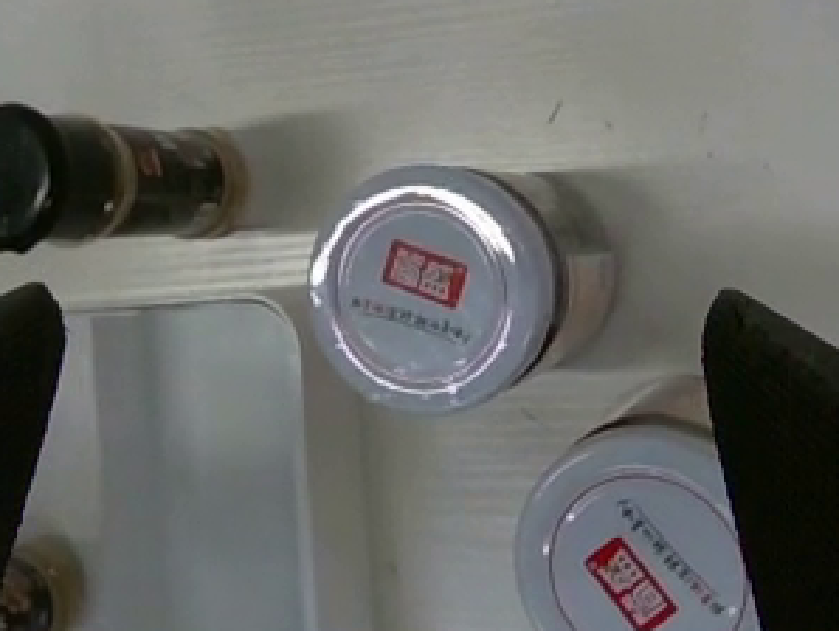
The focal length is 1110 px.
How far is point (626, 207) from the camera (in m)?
0.346
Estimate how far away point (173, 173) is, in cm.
35.2
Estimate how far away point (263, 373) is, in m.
0.384
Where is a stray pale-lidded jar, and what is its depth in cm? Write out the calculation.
Pixel: (457, 277)
Endpoints: (461, 170), (461, 409)
Span in the image = 409 - 170 = 239 px
True span ≈ 5.7 cm
Depth = focal length * true span / span in the image = 1110 * 5.7 / 239 = 26.5 cm
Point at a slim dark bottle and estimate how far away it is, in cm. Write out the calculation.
Pixel: (32, 176)
Endpoints: (98, 122), (98, 238)
Span in the image = 238 - 122 = 116 px
True span ≈ 3.4 cm
Depth = focal length * true span / span in the image = 1110 * 3.4 / 116 = 32.5 cm
